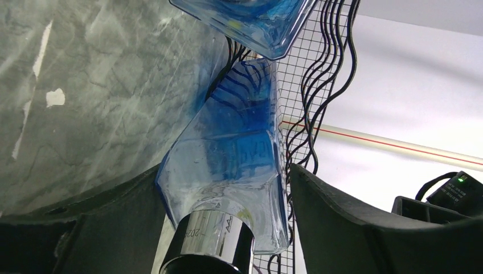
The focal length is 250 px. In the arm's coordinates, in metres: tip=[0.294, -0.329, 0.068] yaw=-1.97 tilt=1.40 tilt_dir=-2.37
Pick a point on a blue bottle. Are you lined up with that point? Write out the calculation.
Blue bottle: at (220, 180)
Going straight down, the gripper lands at: (147, 150)
Error right in the picture ≈ -0.013 m (as if seen from straight overhead; perspective puts the point's pixel right of the landing spot)
Error up in the picture ≈ 0.035 m (as if seen from straight overhead; perspective puts the point's pixel below the landing spot)
Picture right, in the arm's axes = (cos(yaw), sin(yaw)) = (cos(-1.97), sin(-1.97)) = (-0.389, -0.921)
Picture up, in the arm's axes = (-sin(yaw), cos(yaw)) = (0.921, -0.389)
Move = error right · picture right + error up · picture up = -0.013 · (-0.389, -0.921) + 0.035 · (0.921, -0.389) = (0.037, -0.002) m
New position = tip + move = (0.294, -0.329) + (0.037, -0.002) = (0.331, -0.331) m
Length of the move = √(0.037² + (-0.002)²) = 0.037 m
Lined up (within 0.02 m)? 0.037 ≥ 0.02, so no
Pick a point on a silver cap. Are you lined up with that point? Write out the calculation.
Silver cap: at (210, 248)
Going straight down, the gripper lands at: (147, 150)
Error right in the picture ≈ -0.039 m (as if seen from straight overhead; perspective puts the point's pixel right of the landing spot)
Error up in the picture ≈ 0.056 m (as if seen from straight overhead; perspective puts the point's pixel below the landing spot)
Picture right, in the arm's axes = (cos(yaw), sin(yaw)) = (cos(-1.97), sin(-1.97)) = (-0.389, -0.921)
Picture up, in the arm's axes = (-sin(yaw), cos(yaw)) = (0.921, -0.389)
Move = error right · picture right + error up · picture up = -0.039 · (-0.389, -0.921) + 0.056 · (0.921, -0.389) = (0.067, 0.014) m
New position = tip + move = (0.294, -0.329) + (0.067, 0.014) = (0.361, -0.315) m
Length of the move = √(0.067² + 0.014²) = 0.068 m
Lined up (within 0.02 m)? 0.068 ≥ 0.02, so no
